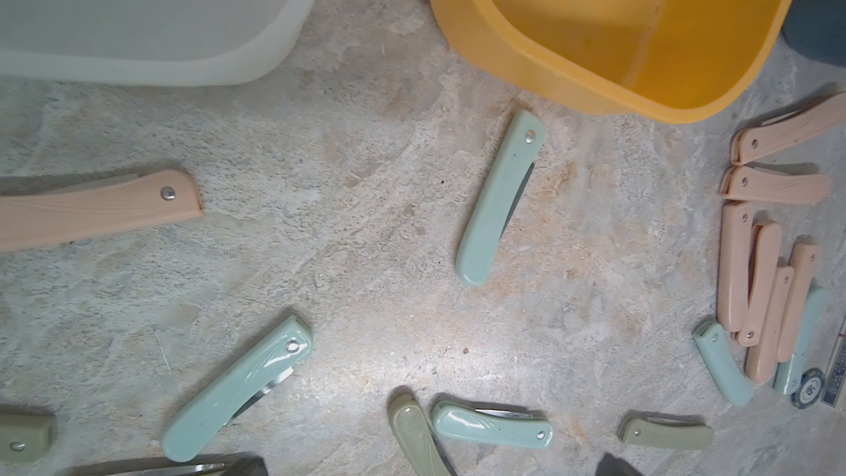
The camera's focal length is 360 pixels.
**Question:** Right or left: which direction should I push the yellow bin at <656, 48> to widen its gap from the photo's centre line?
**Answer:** right

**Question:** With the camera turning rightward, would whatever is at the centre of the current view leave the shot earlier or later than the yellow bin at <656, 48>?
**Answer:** earlier

